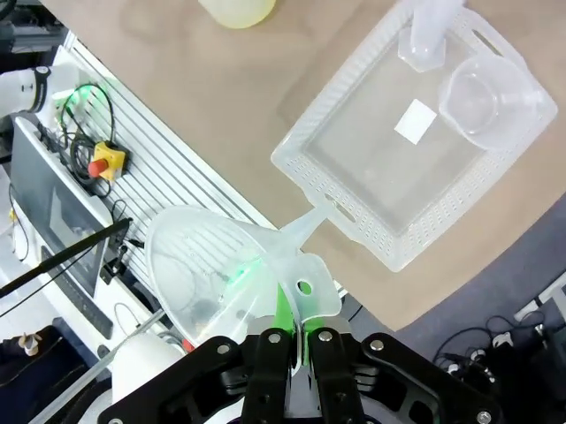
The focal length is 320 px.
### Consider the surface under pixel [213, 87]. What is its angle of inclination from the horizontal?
about 0 deg

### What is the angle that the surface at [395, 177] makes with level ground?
about 0 deg

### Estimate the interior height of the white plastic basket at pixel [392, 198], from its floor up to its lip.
about 74 millimeters

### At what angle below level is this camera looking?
about 63 deg

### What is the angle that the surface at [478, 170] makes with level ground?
about 88 deg

